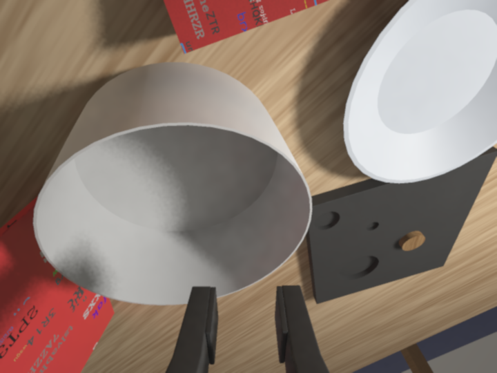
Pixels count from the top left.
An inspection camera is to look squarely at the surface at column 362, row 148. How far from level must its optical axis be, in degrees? 55 degrees
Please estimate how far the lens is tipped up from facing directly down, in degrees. 43 degrees
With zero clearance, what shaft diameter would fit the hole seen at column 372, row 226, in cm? 1.2 cm
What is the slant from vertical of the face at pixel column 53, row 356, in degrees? 22 degrees
